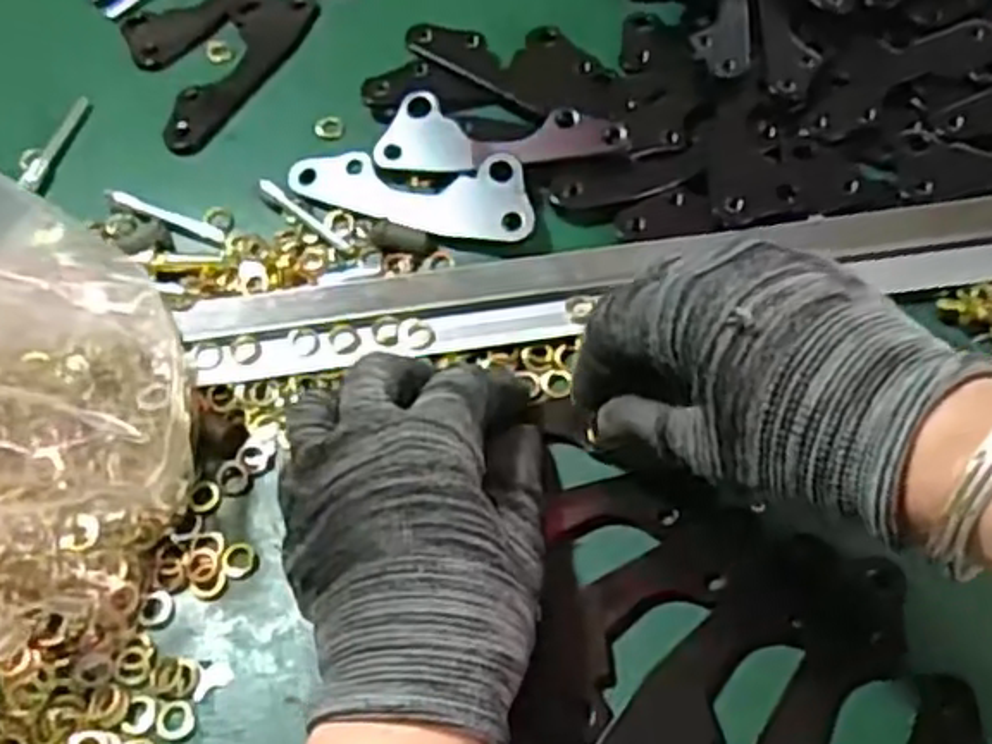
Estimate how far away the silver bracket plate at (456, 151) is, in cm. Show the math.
Edge pixels: (384, 131), (627, 147)
Actual span: about 10.6 cm
Span in the image = sqrt((627 - 384)^2 + (147 - 131)^2) = 244 px
Focal length: about 1010 px
Depth = focal length * actual span / span in the image = 1010 * 10.6 / 244 = 43.9 cm
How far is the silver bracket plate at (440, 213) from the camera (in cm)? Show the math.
Edge pixels: (290, 190), (528, 194)
Actual span: about 10.3 cm
Span in the image = sqrt((528 - 290)^2 + (194 - 190)^2) = 238 px
Depth = focal length * actual span / span in the image = 1010 * 10.3 / 238 = 43.7 cm
